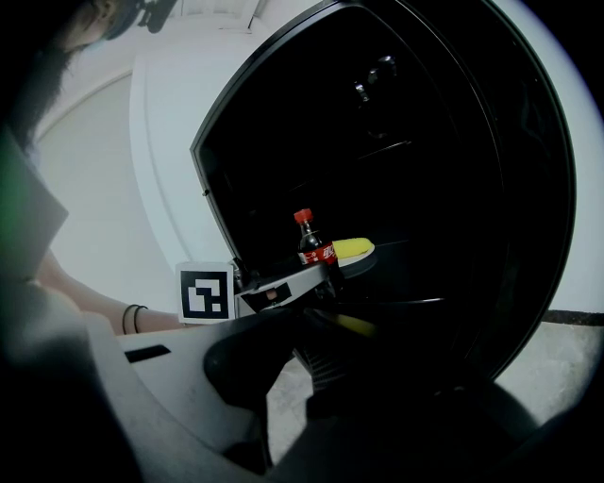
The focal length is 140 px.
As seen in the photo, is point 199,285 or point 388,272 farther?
point 388,272

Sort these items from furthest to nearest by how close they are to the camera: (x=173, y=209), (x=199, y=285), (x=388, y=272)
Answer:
(x=173, y=209) > (x=388, y=272) > (x=199, y=285)

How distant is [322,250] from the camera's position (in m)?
0.21

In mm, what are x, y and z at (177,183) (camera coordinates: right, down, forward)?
(-546, -246, 488)

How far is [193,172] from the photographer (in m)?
0.52

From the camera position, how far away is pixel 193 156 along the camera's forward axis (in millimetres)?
222

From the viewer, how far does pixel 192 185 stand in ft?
1.71

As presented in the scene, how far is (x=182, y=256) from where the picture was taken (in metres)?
0.51

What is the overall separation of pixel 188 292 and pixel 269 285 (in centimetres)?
8.9

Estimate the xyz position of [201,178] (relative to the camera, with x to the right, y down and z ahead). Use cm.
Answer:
(-19.4, -11.7, 23.0)

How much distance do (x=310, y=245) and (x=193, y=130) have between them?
0.80m

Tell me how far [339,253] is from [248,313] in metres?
0.26

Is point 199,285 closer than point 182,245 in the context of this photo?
Yes

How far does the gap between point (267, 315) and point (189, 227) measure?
2.123ft

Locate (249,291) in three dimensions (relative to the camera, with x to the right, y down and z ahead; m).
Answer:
(-0.057, 0.058, 0.146)

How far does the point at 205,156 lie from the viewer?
0.714 ft

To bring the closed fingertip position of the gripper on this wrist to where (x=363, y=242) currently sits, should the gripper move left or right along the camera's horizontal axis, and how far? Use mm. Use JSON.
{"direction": "right", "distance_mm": 161}

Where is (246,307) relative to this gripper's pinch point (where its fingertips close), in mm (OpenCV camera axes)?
(-53, 21, 35)

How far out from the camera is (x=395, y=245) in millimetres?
337

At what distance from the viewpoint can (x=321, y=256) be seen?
8.44 inches

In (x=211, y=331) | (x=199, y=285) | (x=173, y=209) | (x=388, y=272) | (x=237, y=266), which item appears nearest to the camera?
(x=211, y=331)

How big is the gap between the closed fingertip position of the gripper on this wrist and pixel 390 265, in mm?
264

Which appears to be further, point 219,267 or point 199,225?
point 199,225

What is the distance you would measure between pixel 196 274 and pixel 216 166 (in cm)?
21.7

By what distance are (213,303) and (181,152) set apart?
74.4cm

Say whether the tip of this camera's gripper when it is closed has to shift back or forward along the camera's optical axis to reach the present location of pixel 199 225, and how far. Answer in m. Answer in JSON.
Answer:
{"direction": "forward", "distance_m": 0.438}

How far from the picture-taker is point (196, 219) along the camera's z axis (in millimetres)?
537
